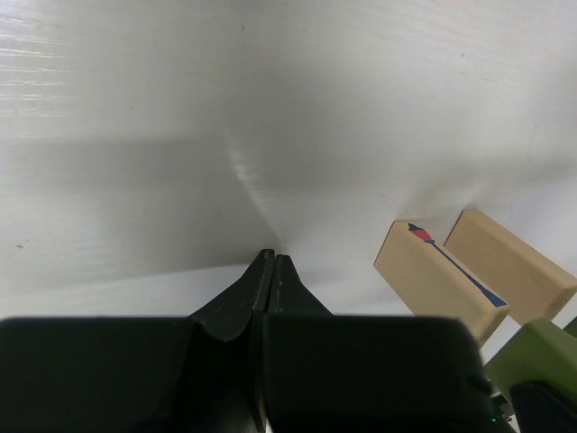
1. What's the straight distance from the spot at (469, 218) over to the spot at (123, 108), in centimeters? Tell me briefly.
Best guess: 17.0 cm.
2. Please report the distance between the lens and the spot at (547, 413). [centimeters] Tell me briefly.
10.8 cm, roughly.
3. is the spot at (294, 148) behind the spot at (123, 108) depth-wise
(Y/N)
Y
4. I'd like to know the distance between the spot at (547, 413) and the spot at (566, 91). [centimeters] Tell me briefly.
About 14.4 cm, straight-line.
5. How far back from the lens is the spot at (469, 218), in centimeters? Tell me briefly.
It's roughly 18.6 cm from the lens.
